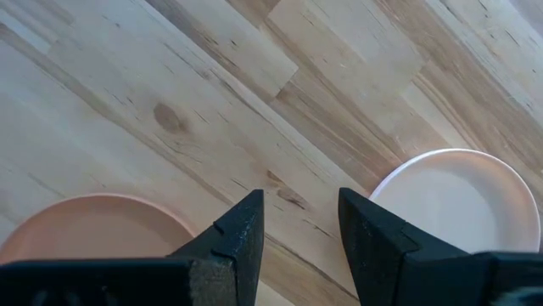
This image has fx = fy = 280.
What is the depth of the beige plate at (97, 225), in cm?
24.0
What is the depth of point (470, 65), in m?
0.26
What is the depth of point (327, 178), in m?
0.26
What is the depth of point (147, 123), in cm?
23.8
